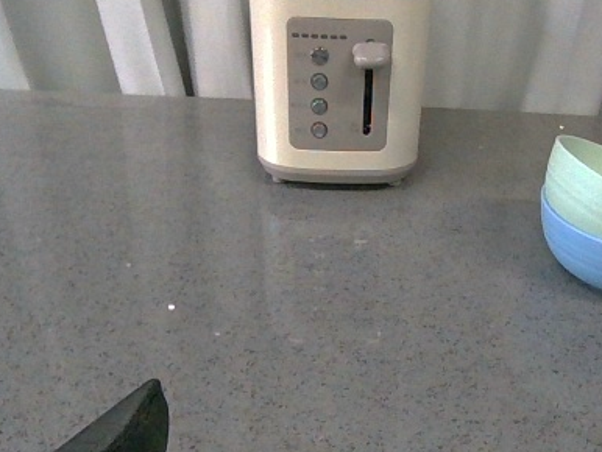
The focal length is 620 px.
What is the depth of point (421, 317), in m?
0.420
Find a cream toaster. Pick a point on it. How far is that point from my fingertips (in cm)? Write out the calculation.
Where the fingertips would meet: at (417, 403), depth ≈ 10.2 cm
Cream toaster: at (337, 13), depth ≈ 48.6 cm
Forward = object depth - fingertip depth = 48.6 - 10.2 = 38.4 cm
Right of the fingertips ≈ -2.9 cm
Down from the fingertips ≈ -22.5 cm
Straight-line distance = sqrt(forward^2 + right^2 + down^2) = sqrt(38.4^2 + (-2.9)^2 + (-22.5)^2) = 44.6 cm
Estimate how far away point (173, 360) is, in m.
0.373
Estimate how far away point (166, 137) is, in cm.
67.9
